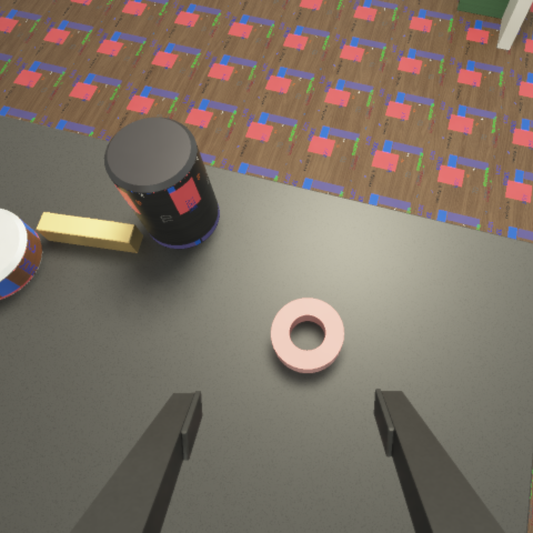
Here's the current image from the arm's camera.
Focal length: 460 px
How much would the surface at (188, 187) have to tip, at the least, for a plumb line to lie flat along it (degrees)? 0 degrees
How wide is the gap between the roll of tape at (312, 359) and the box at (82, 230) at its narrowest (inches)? 6 in
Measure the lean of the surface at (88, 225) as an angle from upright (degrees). 90 degrees
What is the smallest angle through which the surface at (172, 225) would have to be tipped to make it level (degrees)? 90 degrees
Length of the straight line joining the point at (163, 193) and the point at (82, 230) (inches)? 5 in
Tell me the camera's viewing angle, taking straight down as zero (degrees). 24 degrees
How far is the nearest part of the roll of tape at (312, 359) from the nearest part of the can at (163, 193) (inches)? 4 in
